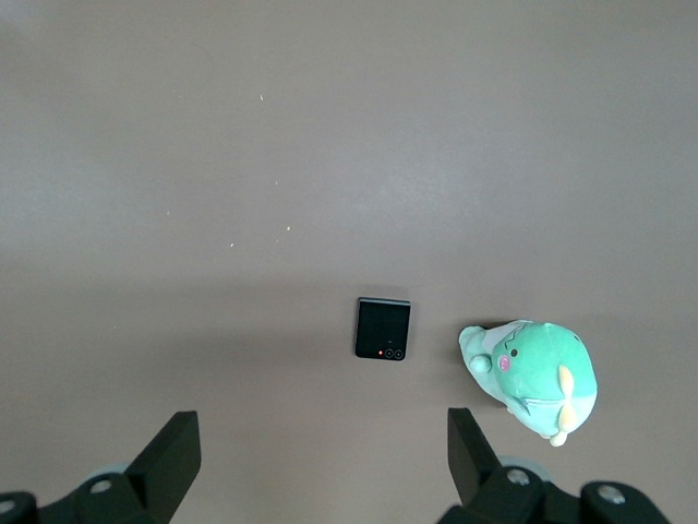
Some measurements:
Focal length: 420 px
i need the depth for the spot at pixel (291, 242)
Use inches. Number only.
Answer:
22.8
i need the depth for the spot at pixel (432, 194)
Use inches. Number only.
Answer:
22.5
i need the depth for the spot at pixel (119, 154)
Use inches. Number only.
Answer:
22.5
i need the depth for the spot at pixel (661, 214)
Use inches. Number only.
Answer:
22.5
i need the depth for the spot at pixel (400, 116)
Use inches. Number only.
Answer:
22.2
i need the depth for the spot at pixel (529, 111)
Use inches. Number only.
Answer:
22.1
